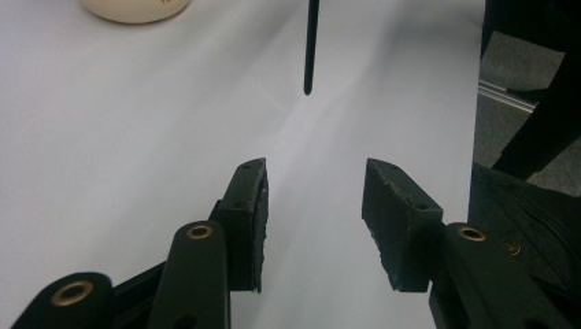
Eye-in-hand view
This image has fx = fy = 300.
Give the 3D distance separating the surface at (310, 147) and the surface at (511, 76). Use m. The distance is about 1.506 m.
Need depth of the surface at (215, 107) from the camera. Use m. The camera is 0.223 m from the surface at (215, 107).
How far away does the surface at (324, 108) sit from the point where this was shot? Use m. Approximately 0.234 m.
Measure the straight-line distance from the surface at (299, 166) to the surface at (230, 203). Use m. About 0.130 m apart.
